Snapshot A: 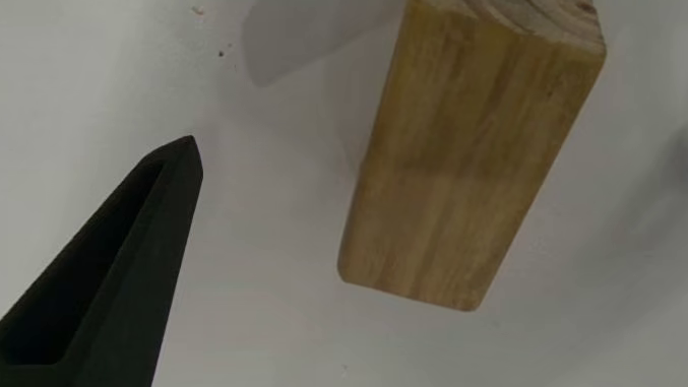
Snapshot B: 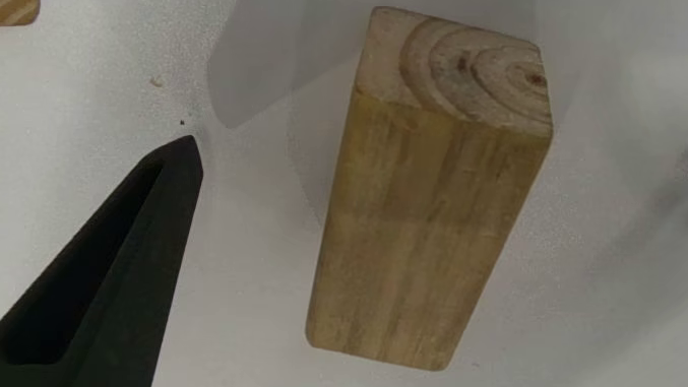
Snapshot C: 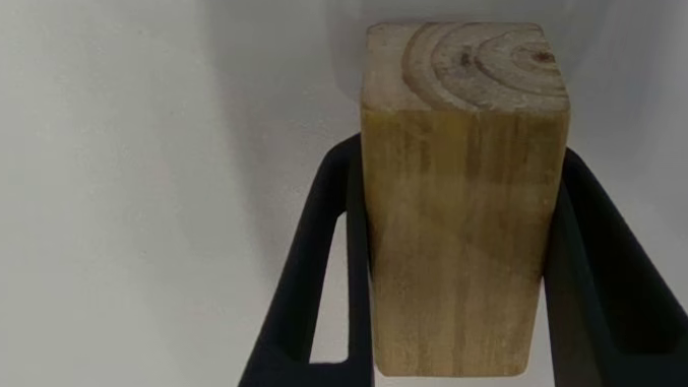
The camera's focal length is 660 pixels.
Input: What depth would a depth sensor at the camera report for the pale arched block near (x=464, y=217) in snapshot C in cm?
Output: Depth: 9.7cm.
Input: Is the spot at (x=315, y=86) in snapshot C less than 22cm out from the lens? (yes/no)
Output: Yes
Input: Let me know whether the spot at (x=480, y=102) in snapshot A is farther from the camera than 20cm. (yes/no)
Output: No
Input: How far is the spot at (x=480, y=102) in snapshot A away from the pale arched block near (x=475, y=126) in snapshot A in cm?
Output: I get 0.5cm.
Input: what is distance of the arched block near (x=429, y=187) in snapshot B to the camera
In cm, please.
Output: 9.9cm from the camera.
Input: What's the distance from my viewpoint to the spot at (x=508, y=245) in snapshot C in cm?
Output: 9.9cm from the camera.
